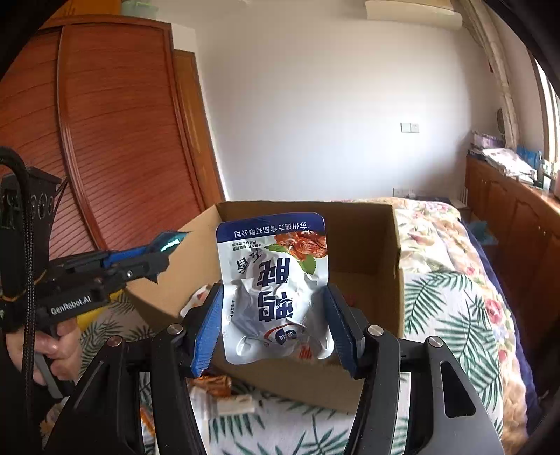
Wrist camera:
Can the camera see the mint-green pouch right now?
no

